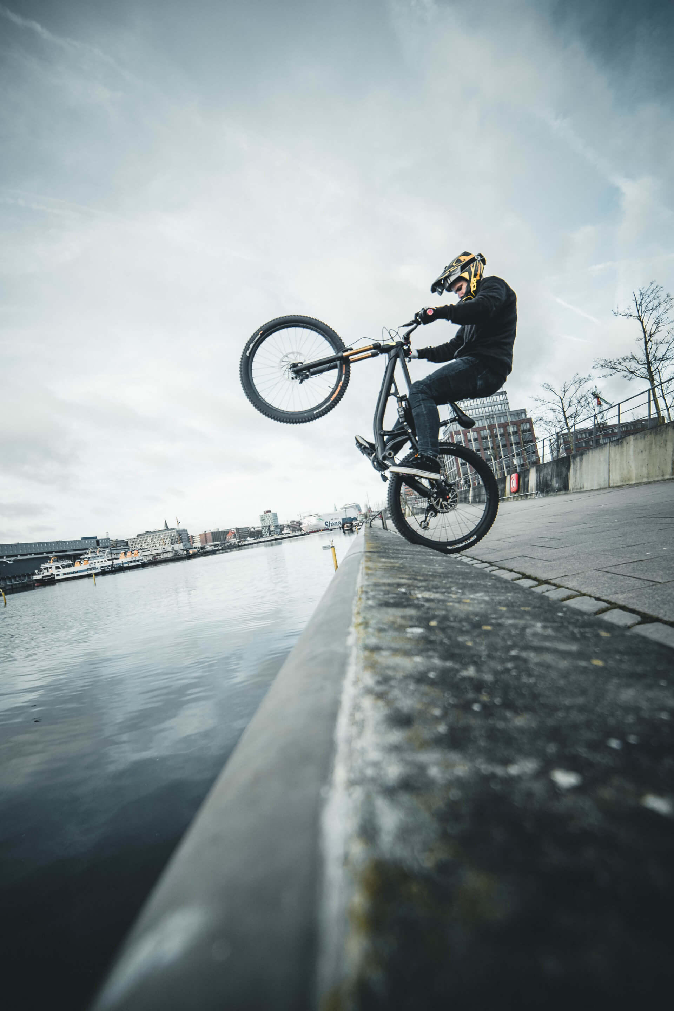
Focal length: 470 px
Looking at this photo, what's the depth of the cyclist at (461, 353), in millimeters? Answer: Roughly 2844 mm from the viewpoint.
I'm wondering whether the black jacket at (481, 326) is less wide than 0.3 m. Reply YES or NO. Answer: NO
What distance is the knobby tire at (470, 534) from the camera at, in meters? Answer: It's 3.100 m away.
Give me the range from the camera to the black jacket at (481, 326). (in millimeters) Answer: It's roughly 2731 mm from the lens.
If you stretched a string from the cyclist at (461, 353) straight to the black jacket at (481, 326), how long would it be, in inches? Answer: Just about 7.2 in.
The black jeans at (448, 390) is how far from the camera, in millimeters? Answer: Looks like 2829 mm.
